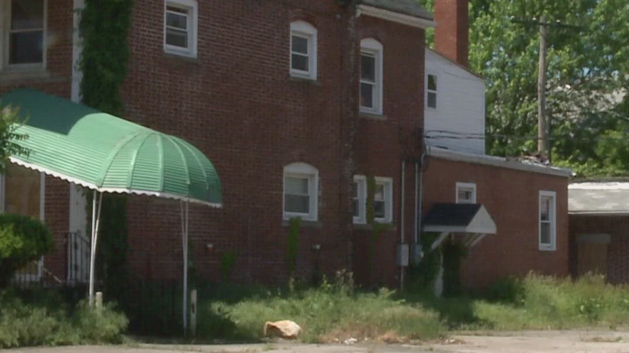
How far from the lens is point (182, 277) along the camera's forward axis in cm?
2522

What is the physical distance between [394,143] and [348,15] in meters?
3.99

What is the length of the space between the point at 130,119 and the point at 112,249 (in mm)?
2285

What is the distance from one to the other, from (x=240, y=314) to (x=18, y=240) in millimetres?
4375

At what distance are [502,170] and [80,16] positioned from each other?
632 inches

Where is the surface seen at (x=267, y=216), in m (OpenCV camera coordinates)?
(-0.91, 0.77, 27.58)

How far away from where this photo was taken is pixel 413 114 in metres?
33.5

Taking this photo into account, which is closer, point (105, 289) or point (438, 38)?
point (105, 289)

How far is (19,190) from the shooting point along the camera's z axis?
2457cm

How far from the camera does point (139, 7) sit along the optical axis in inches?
960

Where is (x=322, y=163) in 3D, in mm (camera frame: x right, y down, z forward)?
(162, -269, 29219)

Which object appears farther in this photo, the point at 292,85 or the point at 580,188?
the point at 580,188

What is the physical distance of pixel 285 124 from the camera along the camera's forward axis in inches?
1107

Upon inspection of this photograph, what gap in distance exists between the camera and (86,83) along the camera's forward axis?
925 inches

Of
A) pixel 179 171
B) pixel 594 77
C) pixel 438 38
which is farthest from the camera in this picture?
pixel 594 77

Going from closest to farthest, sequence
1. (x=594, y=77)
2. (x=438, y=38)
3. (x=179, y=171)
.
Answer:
(x=179, y=171) < (x=438, y=38) < (x=594, y=77)

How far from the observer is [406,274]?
32719 mm

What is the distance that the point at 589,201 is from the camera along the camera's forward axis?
42327 mm

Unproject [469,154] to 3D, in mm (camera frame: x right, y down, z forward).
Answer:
(3860, -545, 35503)

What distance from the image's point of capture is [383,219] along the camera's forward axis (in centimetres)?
3249

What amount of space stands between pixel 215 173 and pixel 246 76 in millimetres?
5377

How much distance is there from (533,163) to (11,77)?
59.6 ft

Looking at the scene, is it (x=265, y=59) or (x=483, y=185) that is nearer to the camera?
(x=265, y=59)
